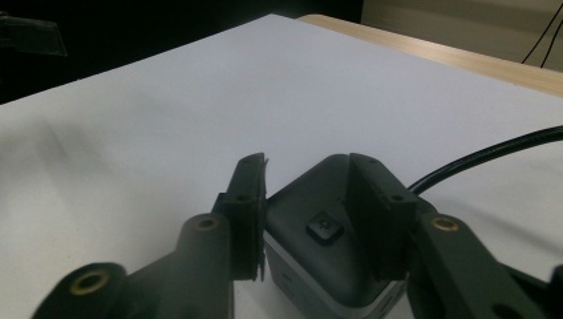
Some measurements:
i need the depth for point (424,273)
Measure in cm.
Maybe 6.2 centimeters.
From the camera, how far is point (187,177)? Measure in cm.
The camera is 22.8 centimeters from point (187,177).
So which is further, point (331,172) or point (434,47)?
The more distant is point (434,47).
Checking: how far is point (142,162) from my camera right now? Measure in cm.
It's roughly 24.7 centimeters from the lens.
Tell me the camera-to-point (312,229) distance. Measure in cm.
Maybe 11.6 centimeters.
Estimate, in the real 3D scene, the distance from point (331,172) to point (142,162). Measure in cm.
That's roughly 17.9 centimeters.
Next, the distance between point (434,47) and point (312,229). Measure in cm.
I get 39.5 centimeters.
